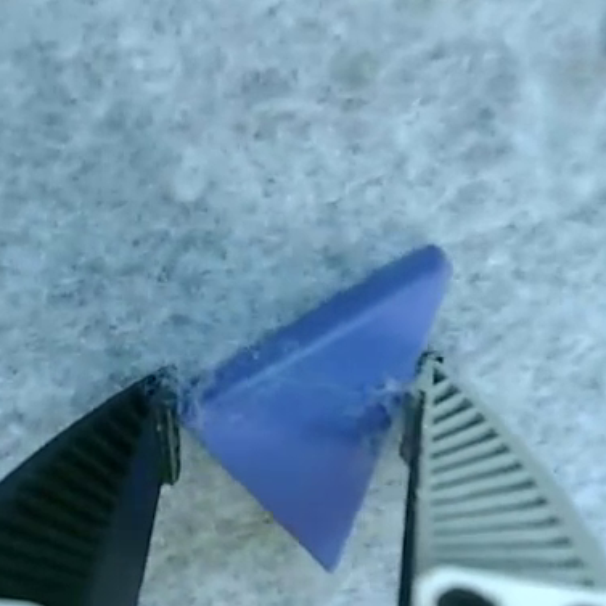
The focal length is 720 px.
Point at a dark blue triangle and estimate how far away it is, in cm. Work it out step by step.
Pixel: (291, 415)
Opposite edges: (241, 350), (390, 411)
Apparent span = sqrt((390 - 241)**2 + (411 - 350)**2) = 161 px
Actual span ~ 2.5 cm
Depth = focal length * actual span / apparent span = 720 * 2.5 / 161 = 11.2 cm
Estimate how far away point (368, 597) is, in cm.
14.7
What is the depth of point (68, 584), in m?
0.08
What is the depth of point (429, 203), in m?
0.10
